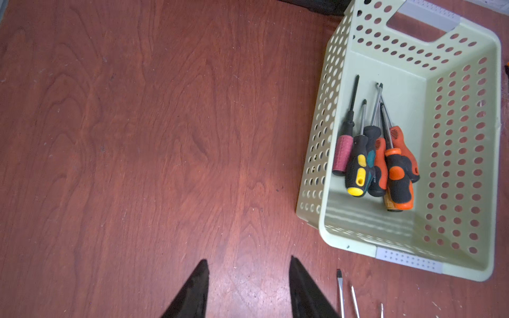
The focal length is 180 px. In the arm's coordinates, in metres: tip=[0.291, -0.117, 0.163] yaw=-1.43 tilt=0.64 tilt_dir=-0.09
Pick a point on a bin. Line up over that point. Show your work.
Bin: at (350, 242)
Spot straight below the gripper: (233, 218)
Error right in the picture ≈ 0.109 m
Error up in the picture ≈ -0.012 m
Picture right, in the arm's axes = (cos(yaw), sin(yaw)) = (cos(-1.43), sin(-1.43)) = (0.140, -0.990)
Picture up, in the arm's axes = (-sin(yaw), cos(yaw)) = (0.990, 0.140)
Move = error right × picture right + error up × picture up = 0.109 × (0.140, -0.990) + (-0.012) × (0.990, 0.140) = (0.003, -0.110) m
New position = tip + move = (0.291, -0.117) + (0.003, -0.110) = (0.294, -0.227) m
Distance to move = √(0.003² + (-0.110)²) = 0.110 m
Lined up before the move (within 0.02 m)? 0.110 ≥ 0.02, so no
